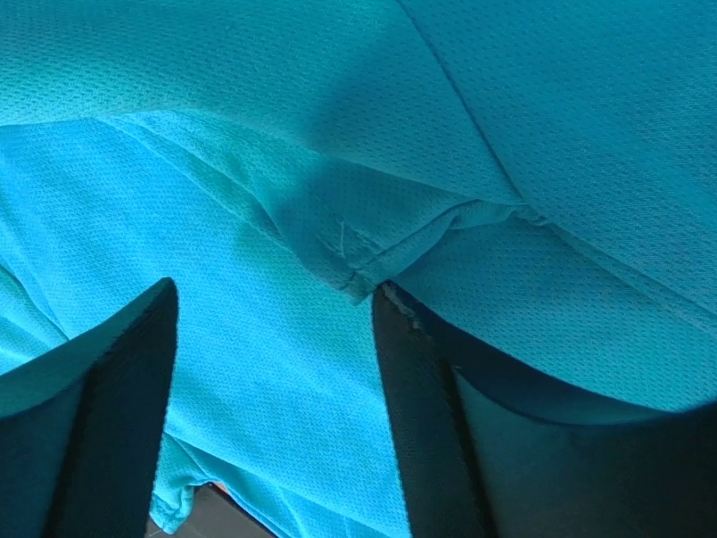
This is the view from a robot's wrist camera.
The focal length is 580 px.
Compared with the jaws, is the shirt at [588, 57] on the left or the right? right
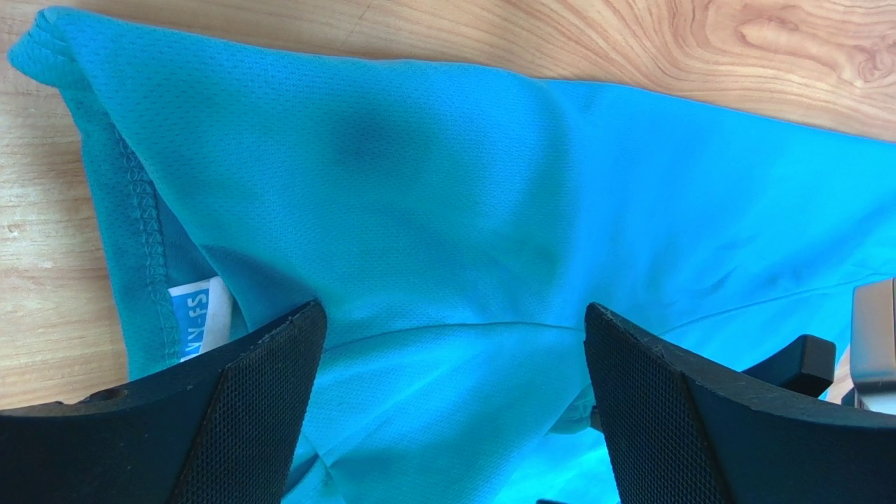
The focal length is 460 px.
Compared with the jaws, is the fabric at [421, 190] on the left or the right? left
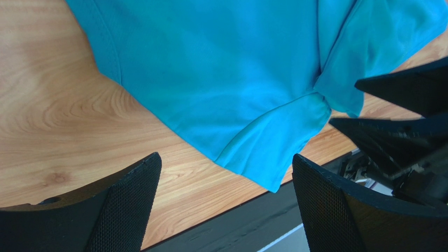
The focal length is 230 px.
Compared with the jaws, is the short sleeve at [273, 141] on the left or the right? right
